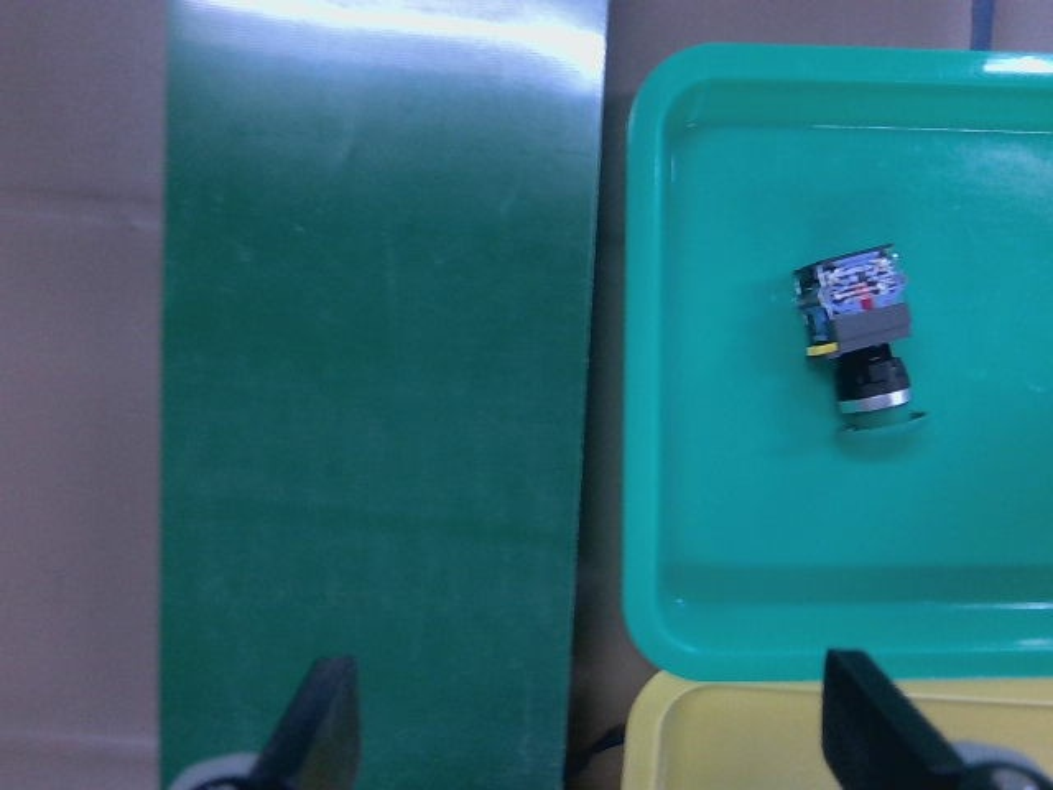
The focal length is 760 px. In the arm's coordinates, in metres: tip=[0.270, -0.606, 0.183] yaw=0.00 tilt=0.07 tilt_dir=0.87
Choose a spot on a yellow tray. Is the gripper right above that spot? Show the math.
Yellow tray: at (726, 736)
Spot straight below the gripper: (551, 545)
Gap right in the image ≈ 0.085 m
Gap up in the image ≈ -0.109 m
Image right, in the arm's axes = (cos(yaw), sin(yaw)) = (cos(0.00), sin(0.00)) = (1.000, 0.000)
Image up, in the arm's axes = (-sin(yaw), cos(yaw)) = (0.000, 1.000)
Move = gap right * image right + gap up * image up = 0.085 * (1.000, 0.000) + (-0.109) * (0.000, 1.000) = (0.085, -0.109) m
New position = tip + move = (0.270, -0.606) + (0.085, -0.109) = (0.355, -0.715) m
Distance to move = sqrt(0.085^2 + (-0.109)^2) = 0.138 m
Lined up (within 0.02 m)? 0.138 >= 0.02, so no
